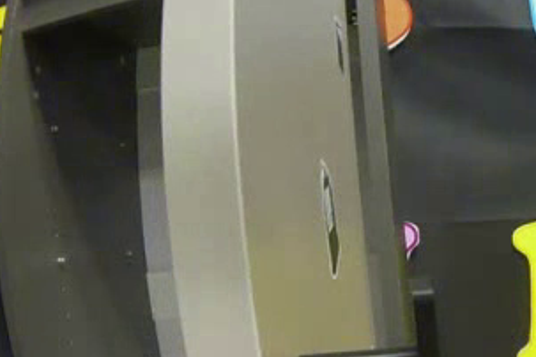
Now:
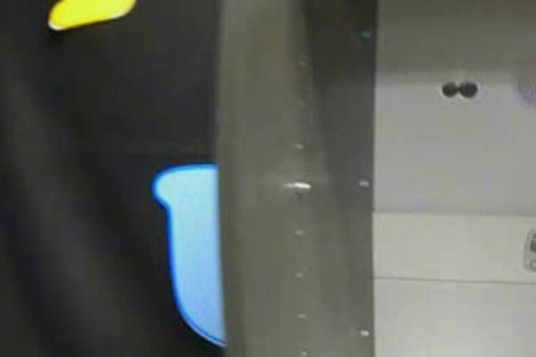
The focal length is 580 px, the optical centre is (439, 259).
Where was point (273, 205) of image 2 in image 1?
[39, 275]
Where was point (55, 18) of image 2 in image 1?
out of view
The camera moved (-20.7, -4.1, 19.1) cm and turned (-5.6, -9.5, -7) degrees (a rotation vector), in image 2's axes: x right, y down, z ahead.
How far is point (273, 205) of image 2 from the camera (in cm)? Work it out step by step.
In image 1: (39, 275)
Lens distortion: too large to triangulate
Estimated depth ≈ 34.5 cm
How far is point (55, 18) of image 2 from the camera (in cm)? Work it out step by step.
In image 1: out of view, so can't triangulate
Estimated depth ≈ 71.5 cm
